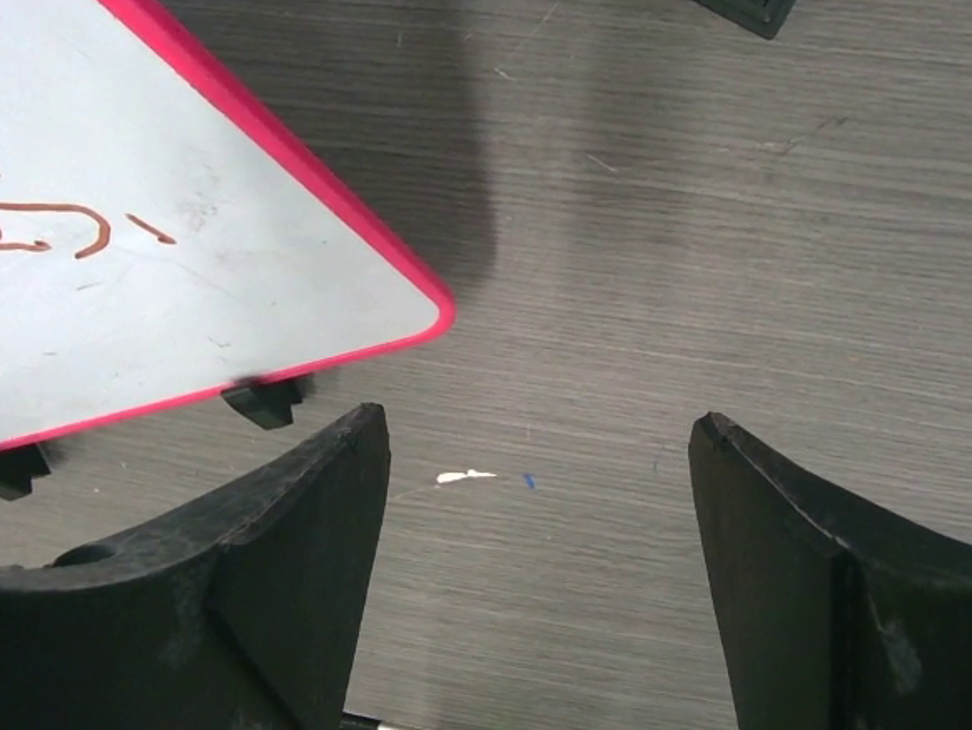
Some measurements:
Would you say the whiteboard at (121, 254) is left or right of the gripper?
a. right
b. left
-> b. left
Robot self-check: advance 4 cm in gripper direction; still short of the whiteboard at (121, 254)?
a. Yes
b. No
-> a. Yes
